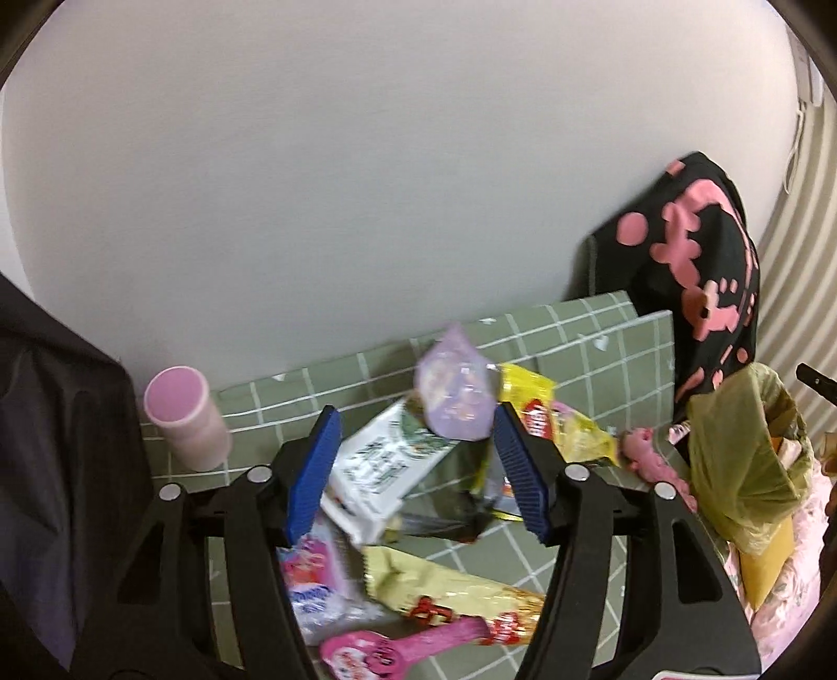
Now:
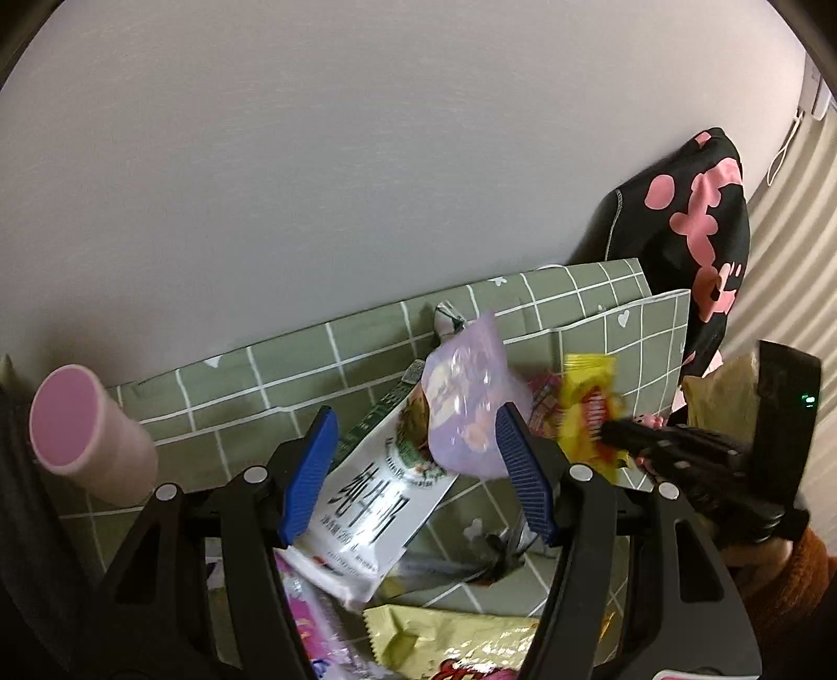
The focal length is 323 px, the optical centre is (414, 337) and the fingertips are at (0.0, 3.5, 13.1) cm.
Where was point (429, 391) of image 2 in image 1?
[422, 386]
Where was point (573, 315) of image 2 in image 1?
[554, 343]
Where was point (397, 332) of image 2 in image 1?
[409, 360]
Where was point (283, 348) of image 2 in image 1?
[328, 370]
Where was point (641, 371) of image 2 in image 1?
[629, 389]
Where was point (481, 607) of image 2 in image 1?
[463, 568]
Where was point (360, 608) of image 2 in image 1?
[364, 545]
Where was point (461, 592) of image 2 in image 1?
[449, 557]
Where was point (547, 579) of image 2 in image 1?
[525, 552]
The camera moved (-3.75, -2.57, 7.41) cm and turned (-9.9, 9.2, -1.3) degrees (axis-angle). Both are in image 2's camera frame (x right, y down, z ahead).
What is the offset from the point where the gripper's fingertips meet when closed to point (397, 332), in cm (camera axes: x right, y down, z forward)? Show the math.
Same point in image 1: (409, 360)
Lens distortion: small
Without the rotation = (409, 360) rotated by (9.9, -9.2, 1.3) degrees = (356, 303)
Parallax in x = 356 - 397 = -41 px
Pixels from centre = 356 - 414 = -58 px
Depth = (focal length * move right - pixels from centre * move ahead) / parallax = (323 * (-3.75) - (-58) * 7.41) / (-41) = (-1211.25 - (-429.78)) / (-41) = -781.47 / (-41) = 19.1 cm
Right of the camera = (x - centre x) * depth / focal length = (397 - 414) * 19.1 / 323 = -1.0 cm
Down from the camera = (y - centre y) * depth / focal length = (332 - 337) * 19.1 / 323 = -0.3 cm
Offset = (right, down, depth) - fingertips = (-1.0, -0.3, 19.1) - (0.0, 3.5, 13.1) = (-1.0, -3.8, 6.0) cm
Between the fingers? no
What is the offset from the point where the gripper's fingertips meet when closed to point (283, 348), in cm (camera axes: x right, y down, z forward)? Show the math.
Same point in image 1: (328, 370)
Lens distortion: small
Without the rotation = (328, 370) rotated by (9.9, -9.2, 1.3) degrees = (269, 312)
Parallax in y = 312 - 348 = -36 px
Pixels from centre = 312 - 337 = -25 px
Depth = (focal length * move down - pixels from centre * move ahead) / parallax = (323 * (-2.57) - (-25) * 7.41) / (-36) = (-830.11 - (-185.25)) / (-36) = -644.86 / (-36) = 17.9 cm
Right of the camera ≈ -7.7 cm
Down from the camera ≈ 0.7 cm
Offset = (right, down, depth) - fingertips = (-7.7, 0.7, 17.9) - (0.0, 3.5, 13.1) = (-7.7, -2.8, 4.8) cm
Between the fingers? no
